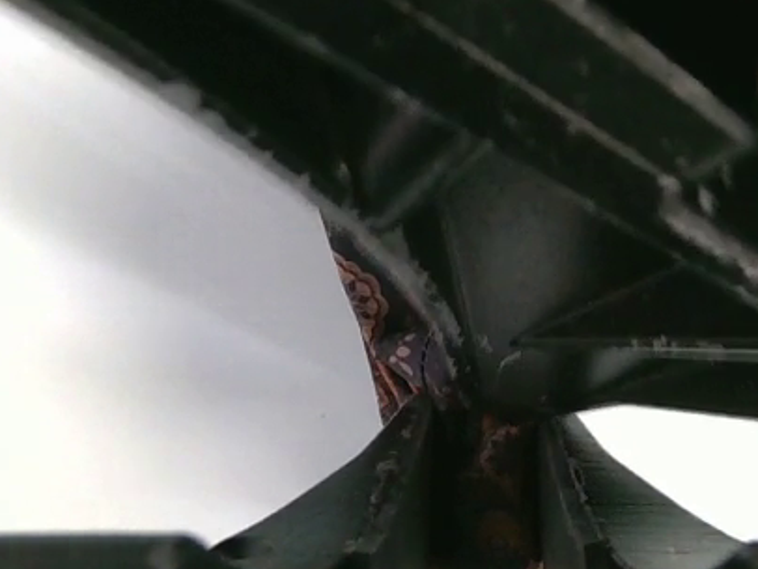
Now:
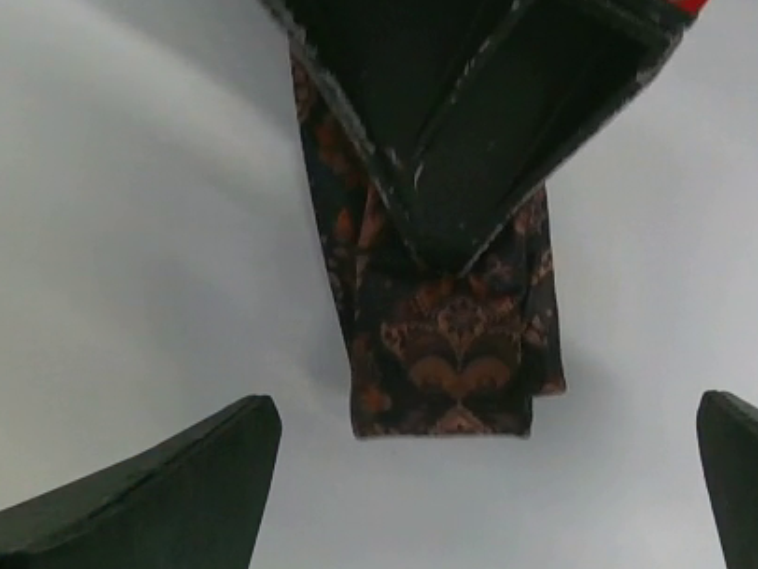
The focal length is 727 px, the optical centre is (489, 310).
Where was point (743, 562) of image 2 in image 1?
on the gripper
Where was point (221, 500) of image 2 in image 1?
on the gripper
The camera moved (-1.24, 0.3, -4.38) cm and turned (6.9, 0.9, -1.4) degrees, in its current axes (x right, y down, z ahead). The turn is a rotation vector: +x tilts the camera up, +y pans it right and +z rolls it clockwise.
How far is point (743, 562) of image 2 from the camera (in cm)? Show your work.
Match in image 1: it moves with the camera, so can't triangulate
Depth by eye: about 12.2 cm
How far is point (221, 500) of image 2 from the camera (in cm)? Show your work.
Match in image 1: it moves with the camera, so can't triangulate
Depth by eye: about 11.8 cm
